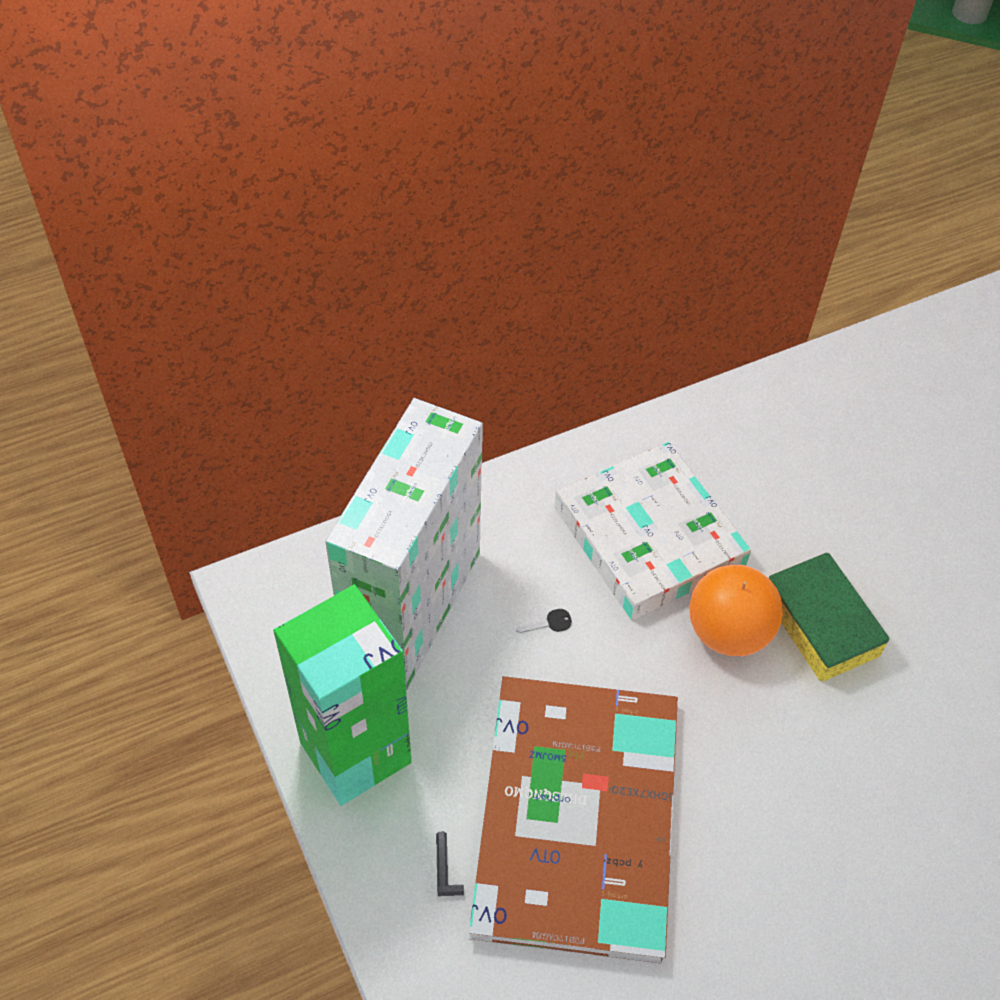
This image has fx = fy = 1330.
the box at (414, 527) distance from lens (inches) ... 41
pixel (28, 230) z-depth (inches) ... 93
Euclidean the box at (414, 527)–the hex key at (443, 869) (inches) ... 11
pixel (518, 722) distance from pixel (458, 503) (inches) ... 8
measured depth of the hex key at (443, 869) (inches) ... 42
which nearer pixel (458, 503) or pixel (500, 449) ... pixel (458, 503)
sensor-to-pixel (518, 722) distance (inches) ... 45
